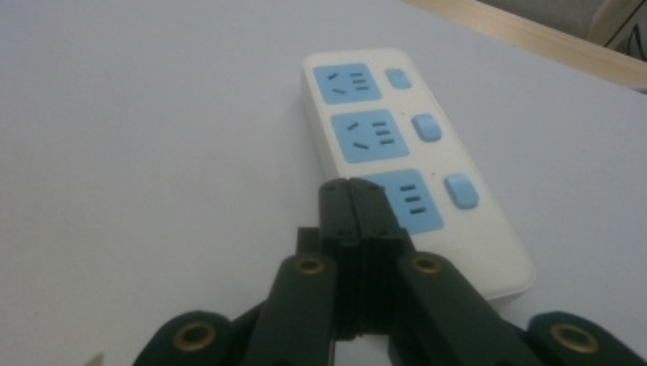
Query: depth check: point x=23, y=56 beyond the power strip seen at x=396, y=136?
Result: yes
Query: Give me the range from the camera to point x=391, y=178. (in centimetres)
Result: 17.0 cm
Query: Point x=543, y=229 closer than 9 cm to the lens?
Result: no
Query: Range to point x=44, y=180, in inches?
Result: 7.4 in
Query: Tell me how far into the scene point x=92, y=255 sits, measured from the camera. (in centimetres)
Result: 16.7 cm
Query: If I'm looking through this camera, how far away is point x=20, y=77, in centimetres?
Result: 23.0 cm
